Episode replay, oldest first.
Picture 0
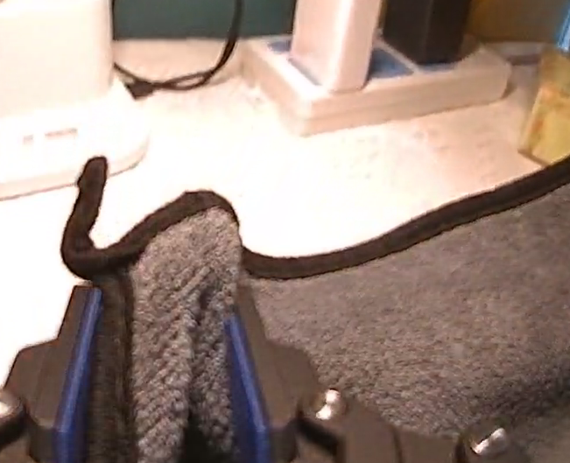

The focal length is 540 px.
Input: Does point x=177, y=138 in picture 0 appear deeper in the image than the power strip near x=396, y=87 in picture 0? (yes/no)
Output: no
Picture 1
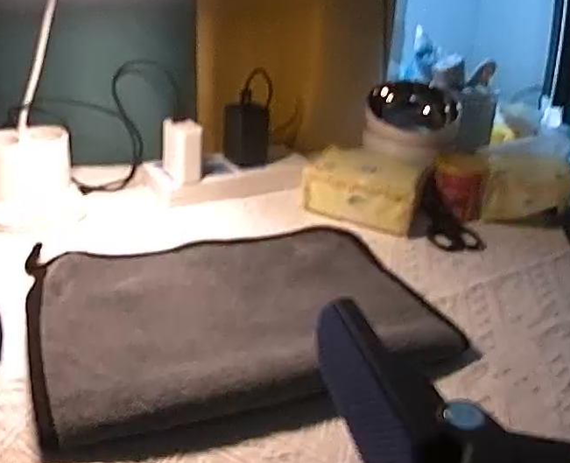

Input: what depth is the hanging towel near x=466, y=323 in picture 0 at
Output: 0.159 meters
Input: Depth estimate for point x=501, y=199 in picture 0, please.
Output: 0.210 meters
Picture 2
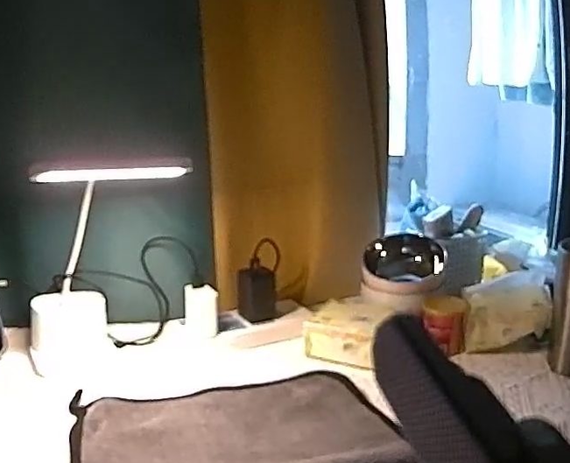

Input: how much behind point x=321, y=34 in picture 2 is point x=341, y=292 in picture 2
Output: 0.139 meters
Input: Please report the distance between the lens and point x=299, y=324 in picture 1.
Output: 0.382 meters
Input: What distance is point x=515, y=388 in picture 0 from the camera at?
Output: 0.148 meters
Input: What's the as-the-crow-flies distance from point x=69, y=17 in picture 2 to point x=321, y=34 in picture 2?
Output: 0.318 meters
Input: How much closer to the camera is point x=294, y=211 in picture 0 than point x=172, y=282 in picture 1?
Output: 0.168 meters
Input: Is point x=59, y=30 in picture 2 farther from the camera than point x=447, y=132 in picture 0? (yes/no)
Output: yes
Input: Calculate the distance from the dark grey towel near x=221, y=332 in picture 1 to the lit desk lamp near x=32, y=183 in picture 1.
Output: 0.260 meters
